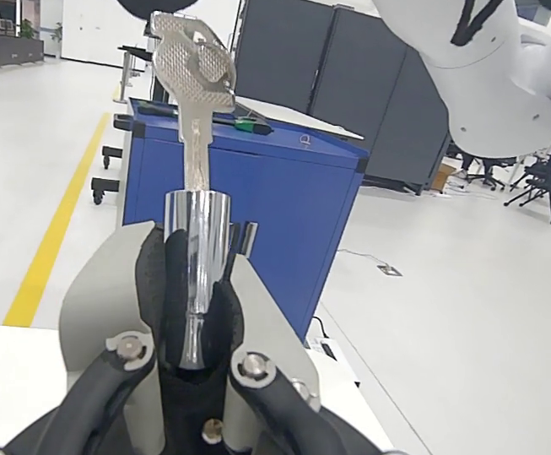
- foreground pick, the point at <72, 77> vs the point at <358, 119>: the point at <358, 119>
- estimated depth of the point at <2, 243>: 6 ft
- the point at <345, 398> vs the point at <366, 80> nearer: the point at <345, 398>
- 3D distance between the point at <366, 80> and the point at <72, 77>: 15 ft
